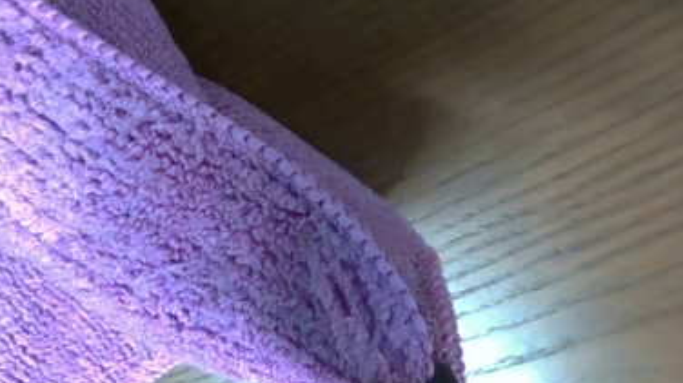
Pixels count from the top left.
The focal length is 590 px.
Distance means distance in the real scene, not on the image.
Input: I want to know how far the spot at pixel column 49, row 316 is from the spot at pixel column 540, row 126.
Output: Roughly 5.6 in in a straight line.
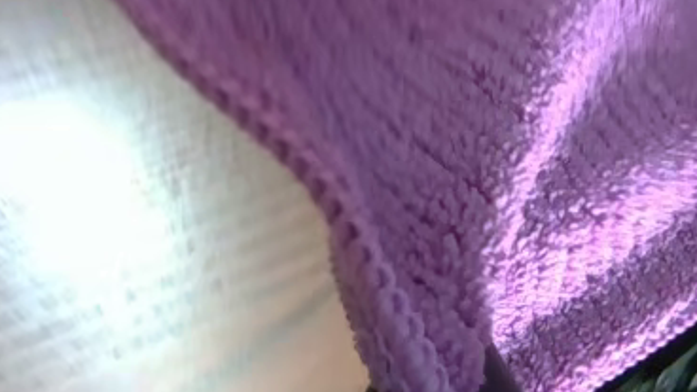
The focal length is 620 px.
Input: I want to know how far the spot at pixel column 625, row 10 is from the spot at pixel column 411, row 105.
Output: Roughly 2.7 in in a straight line.
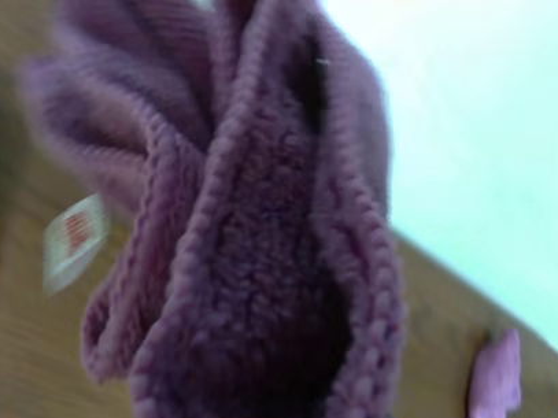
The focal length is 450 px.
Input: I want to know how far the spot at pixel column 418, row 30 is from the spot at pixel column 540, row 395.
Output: Roughly 30.3 in in a straight line.
